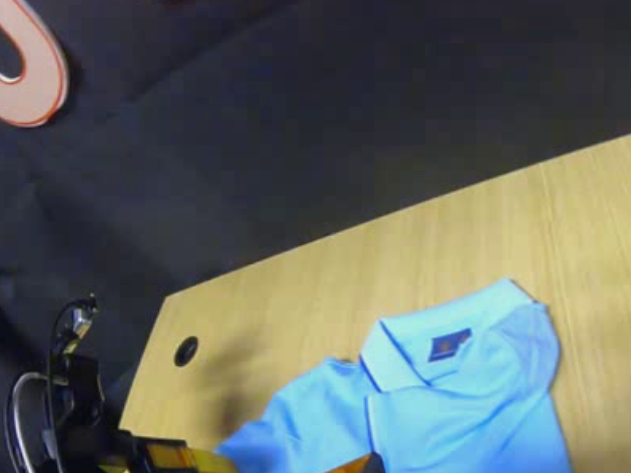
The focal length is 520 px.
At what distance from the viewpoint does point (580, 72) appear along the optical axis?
0.398 metres

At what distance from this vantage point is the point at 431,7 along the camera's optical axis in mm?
370

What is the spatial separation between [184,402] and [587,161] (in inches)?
23.69

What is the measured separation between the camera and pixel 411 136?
0.502 metres

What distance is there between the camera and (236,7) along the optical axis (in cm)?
40.0

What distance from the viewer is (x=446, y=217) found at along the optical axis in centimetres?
55.9

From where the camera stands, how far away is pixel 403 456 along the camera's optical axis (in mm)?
364

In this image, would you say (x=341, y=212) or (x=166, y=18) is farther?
(x=341, y=212)

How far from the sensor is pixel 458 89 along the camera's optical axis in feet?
1.450

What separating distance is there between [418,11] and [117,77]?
1.030 ft

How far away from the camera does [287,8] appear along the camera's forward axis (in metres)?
0.396

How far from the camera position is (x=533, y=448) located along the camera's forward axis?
30.0 cm

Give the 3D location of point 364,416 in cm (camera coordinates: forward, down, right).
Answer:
(42.1, 17.7, 3.4)

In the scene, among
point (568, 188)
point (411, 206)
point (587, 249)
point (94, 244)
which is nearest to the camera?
point (587, 249)

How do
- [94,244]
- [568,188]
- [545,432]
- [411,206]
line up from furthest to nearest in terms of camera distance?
[94,244] > [411,206] > [568,188] > [545,432]

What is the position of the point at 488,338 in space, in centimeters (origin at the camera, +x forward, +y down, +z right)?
(38.2, 9.3, 13.5)

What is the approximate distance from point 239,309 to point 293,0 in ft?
1.517

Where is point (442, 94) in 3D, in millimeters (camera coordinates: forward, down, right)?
(449, -151, 111)

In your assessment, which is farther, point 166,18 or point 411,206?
point 411,206

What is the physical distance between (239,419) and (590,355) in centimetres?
38.7

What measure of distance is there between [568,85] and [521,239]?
6.99 inches

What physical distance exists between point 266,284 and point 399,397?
0.341 meters

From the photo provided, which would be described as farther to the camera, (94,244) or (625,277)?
(94,244)
